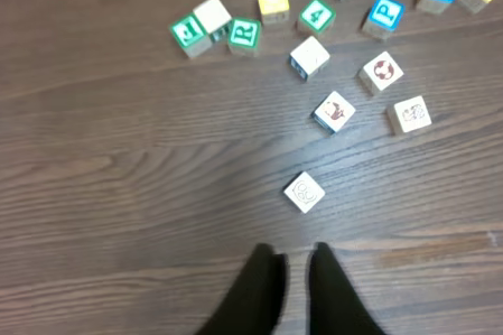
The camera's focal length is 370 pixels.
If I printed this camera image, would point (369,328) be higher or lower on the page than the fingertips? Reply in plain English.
In the camera image, point (369,328) appears lower than the fingertips.
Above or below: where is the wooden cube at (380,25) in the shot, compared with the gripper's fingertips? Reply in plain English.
The wooden cube at (380,25) appears above the gripper's fingertips in the shot.
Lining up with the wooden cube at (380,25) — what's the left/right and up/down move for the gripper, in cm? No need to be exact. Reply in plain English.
10 cm right and 1 cm up should do it.
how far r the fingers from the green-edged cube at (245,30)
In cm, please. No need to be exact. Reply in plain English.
It's 32 cm.
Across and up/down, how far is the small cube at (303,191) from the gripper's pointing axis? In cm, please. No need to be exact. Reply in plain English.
The sideways and vertical offset from the gripper's axis to the small cube at (303,191) is 2 cm right and 14 cm down.
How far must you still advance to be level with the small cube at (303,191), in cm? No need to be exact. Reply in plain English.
Around 23 cm forward.
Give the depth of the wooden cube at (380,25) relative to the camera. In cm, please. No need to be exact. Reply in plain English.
38 cm, roughly.
